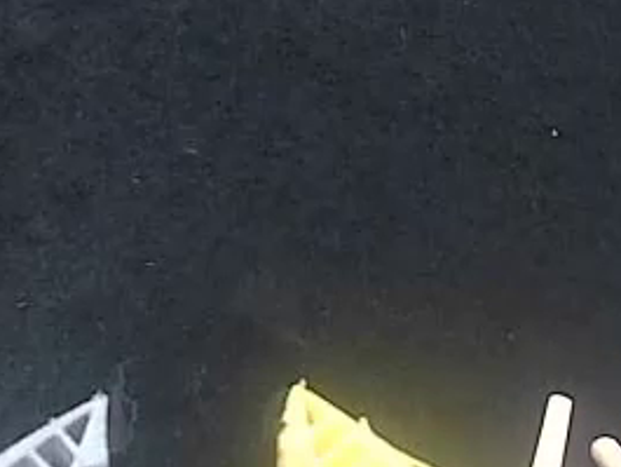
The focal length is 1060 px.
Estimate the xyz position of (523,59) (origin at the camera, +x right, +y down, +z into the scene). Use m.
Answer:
(0.048, -0.039, 0.248)

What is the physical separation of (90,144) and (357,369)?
0.068 metres

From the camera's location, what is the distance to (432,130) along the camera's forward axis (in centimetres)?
23.3

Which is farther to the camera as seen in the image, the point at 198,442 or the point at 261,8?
the point at 261,8

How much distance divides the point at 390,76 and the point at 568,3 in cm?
5.3

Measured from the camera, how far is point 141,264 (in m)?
0.200

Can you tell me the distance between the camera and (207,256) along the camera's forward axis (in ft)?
0.673

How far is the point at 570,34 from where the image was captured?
0.256m

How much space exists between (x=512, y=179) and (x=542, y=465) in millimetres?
62

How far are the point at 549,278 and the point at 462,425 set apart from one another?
0.130ft

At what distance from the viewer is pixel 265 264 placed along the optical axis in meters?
0.208

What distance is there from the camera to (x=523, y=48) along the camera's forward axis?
250 millimetres

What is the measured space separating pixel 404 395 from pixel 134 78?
8.3cm

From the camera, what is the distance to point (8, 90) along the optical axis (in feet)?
0.679

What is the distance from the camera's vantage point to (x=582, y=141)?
24.3cm

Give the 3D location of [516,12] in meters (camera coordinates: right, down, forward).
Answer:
(0.047, -0.051, 0.253)

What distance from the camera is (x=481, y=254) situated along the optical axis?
8.80 inches

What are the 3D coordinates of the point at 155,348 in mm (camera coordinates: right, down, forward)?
(-29, 21, 194)

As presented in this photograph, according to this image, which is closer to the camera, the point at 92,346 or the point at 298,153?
the point at 92,346

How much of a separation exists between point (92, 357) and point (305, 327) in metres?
0.042
